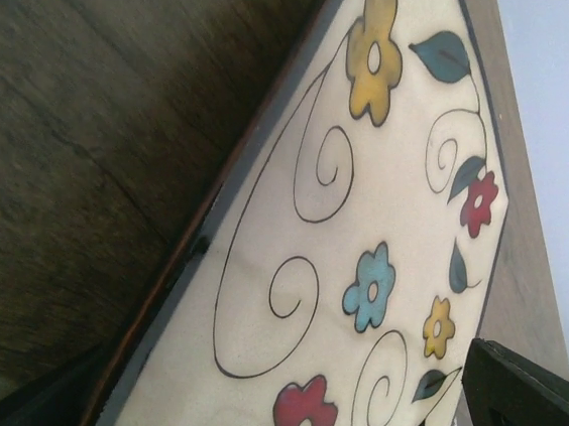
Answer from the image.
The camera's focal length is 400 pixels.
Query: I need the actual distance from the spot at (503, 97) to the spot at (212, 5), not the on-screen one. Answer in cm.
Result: 26.6 cm
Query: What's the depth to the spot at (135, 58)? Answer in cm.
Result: 9.8 cm
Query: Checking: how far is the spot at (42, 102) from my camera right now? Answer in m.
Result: 0.085 m
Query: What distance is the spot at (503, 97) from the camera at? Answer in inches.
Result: 11.7 in
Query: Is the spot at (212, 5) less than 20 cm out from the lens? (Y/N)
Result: Y
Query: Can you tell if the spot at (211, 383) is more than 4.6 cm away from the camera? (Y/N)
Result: Y
